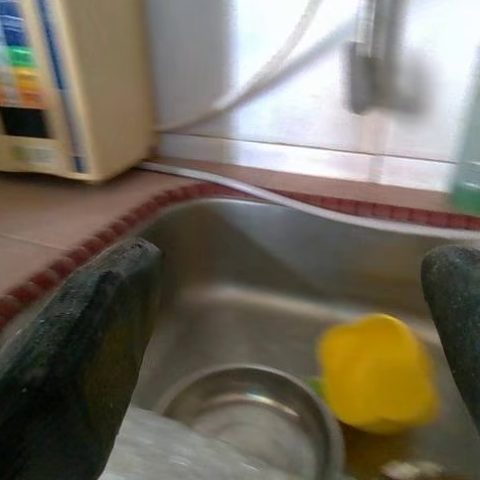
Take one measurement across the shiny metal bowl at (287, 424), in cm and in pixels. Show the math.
Real size ≈ 15.4 cm
Opposite edges: (187, 377), (343, 450)
Size in pixels = √((343 - 187)² + (450 - 377)²) = 172 px
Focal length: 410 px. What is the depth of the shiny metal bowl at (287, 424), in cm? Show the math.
Depth = focal length × real size / size in pixels = 410 × 15.4 / 172 = 36.7 cm
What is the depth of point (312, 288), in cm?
49.9
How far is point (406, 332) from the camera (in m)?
0.368
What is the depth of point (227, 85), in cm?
52.2
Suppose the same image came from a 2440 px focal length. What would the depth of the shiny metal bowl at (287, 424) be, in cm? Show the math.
Depth = focal length × real size / size in pixels = 2440 × 15.4 / 172 = 218.5 cm
